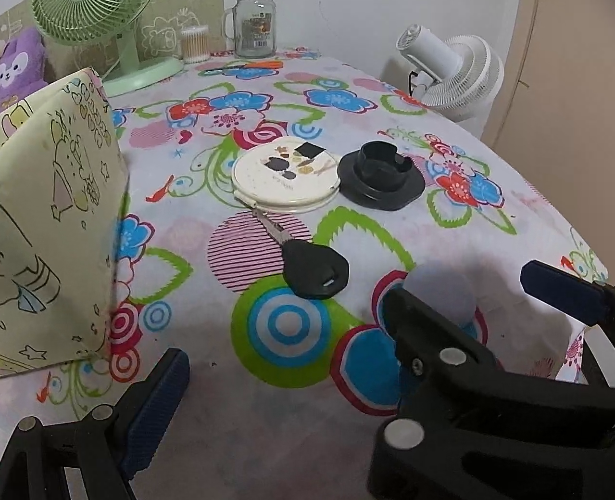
(1) What is the direct line distance between the surface at (307, 430) and the surface at (144, 304)? Answer in a sentence.
Solution: It comes to 0.097 m.
(2) Which is at a greater distance from the camera, the surface at (339, 313) or the surface at (307, 430)? Answer in a sentence.
Solution: The surface at (339, 313) is deeper.
(3) I need the actual distance from the surface at (52, 346) to the surface at (339, 313), not the on-screen one. Tell me briefly.
Solution: Estimated: 0.129 m.
(4) How far away from the viewer does the surface at (63, 351) sit? Answer in a sentence.
Solution: The camera is 0.087 m from the surface at (63, 351).
(5) From where this photo was taken, how far away is the surface at (190, 82)? Tell me briefly.
Solution: Roughly 0.361 m.
(6) Quick one: depth of the surface at (144, 304)? Tell me briefly.
Solution: Estimated at 0.129 m.
(7) distance the surface at (190, 82) and the surface at (63, 351)
Tell me briefly.
Solution: Looks like 0.406 m.
